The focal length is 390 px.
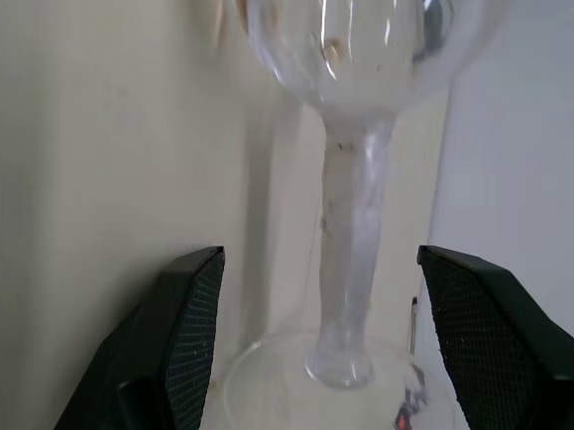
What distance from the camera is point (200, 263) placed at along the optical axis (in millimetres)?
83

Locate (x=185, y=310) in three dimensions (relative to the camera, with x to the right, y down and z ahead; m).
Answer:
(-0.018, 0.017, 0.068)

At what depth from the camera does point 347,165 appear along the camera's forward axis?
0.105 meters

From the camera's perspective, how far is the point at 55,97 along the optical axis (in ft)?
0.222

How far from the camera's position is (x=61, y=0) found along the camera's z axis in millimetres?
66

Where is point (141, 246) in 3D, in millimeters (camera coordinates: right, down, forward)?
(-32, 7, 86)

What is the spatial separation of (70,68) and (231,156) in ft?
0.167

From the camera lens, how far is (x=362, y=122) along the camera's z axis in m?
0.104

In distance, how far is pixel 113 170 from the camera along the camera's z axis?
0.260ft

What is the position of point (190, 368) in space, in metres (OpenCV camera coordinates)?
(-0.017, 0.027, 0.068)

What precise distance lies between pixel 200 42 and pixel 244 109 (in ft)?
0.080

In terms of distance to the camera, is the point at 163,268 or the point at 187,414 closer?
the point at 187,414

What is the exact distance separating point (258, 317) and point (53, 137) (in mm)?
99

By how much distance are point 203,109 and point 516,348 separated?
0.085 metres

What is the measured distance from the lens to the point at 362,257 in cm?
11.1

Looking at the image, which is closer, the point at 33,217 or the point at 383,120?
the point at 33,217

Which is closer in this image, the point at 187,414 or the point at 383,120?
the point at 187,414

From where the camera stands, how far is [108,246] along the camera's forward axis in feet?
0.259

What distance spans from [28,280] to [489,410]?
83 millimetres

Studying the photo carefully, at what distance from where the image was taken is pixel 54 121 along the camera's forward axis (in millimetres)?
68

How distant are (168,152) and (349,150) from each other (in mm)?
46
